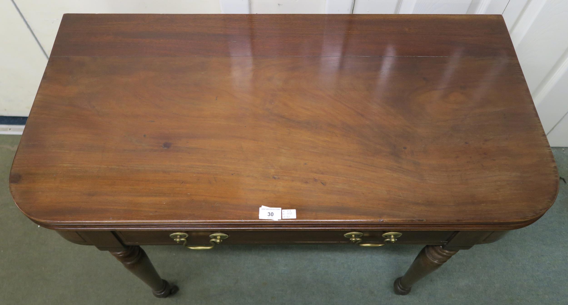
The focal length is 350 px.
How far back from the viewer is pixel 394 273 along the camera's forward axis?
134cm

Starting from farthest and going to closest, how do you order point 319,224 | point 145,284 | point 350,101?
point 145,284 > point 350,101 > point 319,224

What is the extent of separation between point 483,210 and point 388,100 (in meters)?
0.32

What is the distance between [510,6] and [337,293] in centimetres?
112

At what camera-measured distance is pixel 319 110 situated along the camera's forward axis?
33.9 inches

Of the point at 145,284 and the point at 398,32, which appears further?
the point at 145,284

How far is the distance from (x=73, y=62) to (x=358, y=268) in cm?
115

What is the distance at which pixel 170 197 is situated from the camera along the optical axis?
0.74m

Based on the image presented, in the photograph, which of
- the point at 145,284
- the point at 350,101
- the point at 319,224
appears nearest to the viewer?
the point at 319,224

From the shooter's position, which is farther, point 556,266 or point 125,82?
point 556,266

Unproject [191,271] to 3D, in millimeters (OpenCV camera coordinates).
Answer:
(-352, 452, 1346)

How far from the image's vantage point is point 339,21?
102cm

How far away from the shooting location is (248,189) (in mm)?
751

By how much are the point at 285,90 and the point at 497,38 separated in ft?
2.03

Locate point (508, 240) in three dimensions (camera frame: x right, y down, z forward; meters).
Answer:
(0.90, 0.35, 1.41)

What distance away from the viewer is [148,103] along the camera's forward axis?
34.3 inches

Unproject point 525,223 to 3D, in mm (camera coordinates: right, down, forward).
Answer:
(500, 147, 735)

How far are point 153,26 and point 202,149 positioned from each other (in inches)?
17.0

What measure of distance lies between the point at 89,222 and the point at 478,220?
790mm

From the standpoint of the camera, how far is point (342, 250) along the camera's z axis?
139cm

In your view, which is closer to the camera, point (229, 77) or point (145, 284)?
point (229, 77)

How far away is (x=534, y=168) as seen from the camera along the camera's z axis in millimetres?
776

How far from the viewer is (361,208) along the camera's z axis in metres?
0.73
